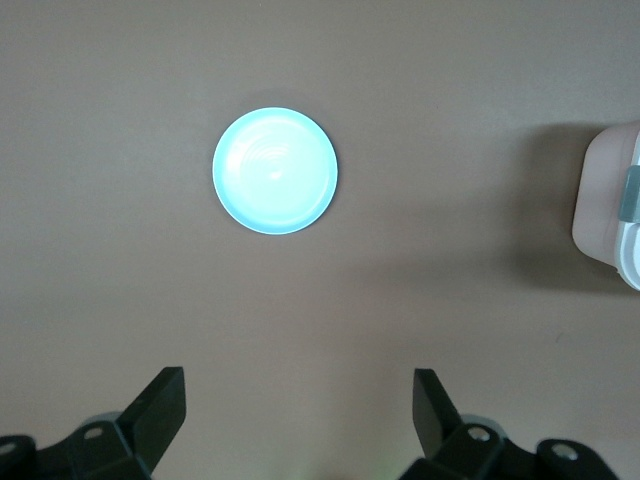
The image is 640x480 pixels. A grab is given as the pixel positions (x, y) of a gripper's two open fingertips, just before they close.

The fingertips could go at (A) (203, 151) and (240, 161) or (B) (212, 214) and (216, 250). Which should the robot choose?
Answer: A

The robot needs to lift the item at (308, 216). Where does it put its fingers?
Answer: [[308, 155], [339, 153]]

